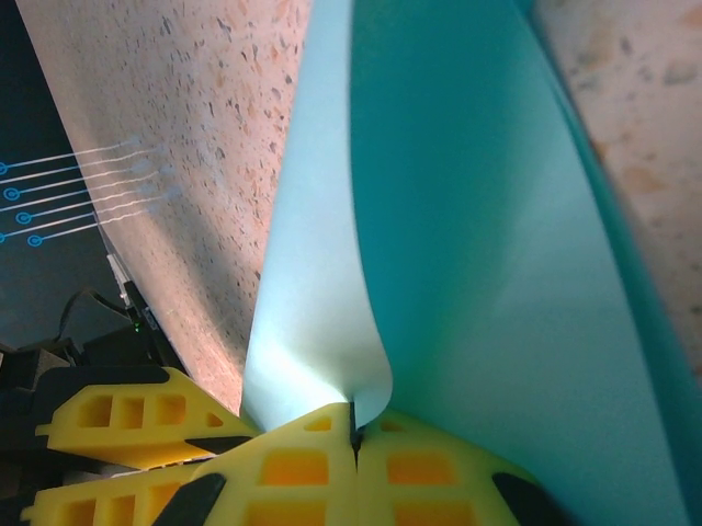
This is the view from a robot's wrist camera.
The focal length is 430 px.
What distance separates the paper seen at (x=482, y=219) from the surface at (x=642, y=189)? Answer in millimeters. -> 18mm or so.
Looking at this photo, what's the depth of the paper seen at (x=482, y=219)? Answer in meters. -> It's roughly 0.052m from the lens.
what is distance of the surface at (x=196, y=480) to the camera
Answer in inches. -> Its depth is about 2.4in.
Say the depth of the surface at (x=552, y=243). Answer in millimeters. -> Looks like 46mm.
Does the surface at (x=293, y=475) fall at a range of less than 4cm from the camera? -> no
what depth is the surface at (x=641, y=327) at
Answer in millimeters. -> Its depth is about 42mm.
